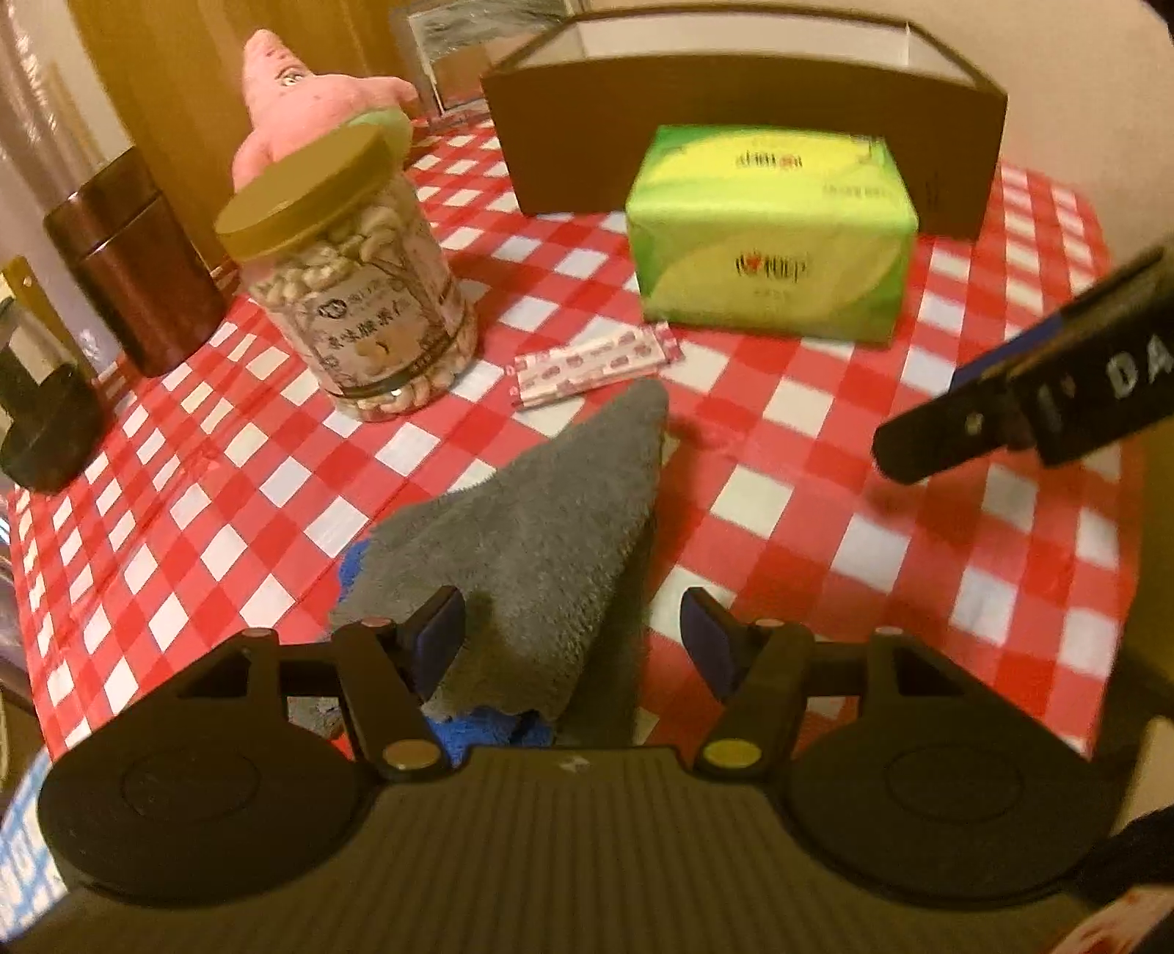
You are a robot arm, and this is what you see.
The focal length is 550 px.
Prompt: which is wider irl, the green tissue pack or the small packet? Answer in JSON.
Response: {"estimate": "green tissue pack"}

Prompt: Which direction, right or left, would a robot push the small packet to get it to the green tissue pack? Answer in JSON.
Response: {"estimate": "right"}

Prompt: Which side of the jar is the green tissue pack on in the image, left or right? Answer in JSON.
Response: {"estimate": "right"}

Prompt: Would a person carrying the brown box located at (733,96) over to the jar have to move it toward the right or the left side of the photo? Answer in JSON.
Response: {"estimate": "left"}

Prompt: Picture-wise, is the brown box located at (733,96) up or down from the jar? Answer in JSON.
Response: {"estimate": "up"}

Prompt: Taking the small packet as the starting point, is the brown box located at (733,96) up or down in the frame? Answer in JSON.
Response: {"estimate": "up"}

